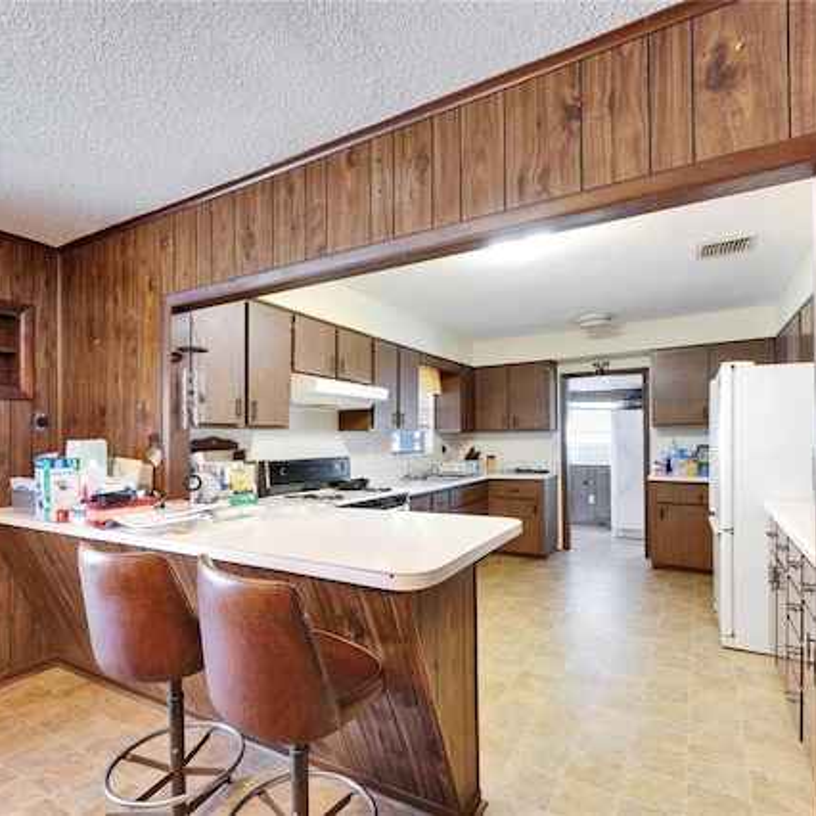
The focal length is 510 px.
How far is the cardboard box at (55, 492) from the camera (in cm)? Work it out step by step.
Opposite edges: (57, 455), (57, 521)
Physical size ≈ 29.6 cm
Size in the image = 521 - 455 = 66 px
Distance from the camera = focal length × physical size / size in the image = 510 × 29.6 / 66 = 228.7 cm
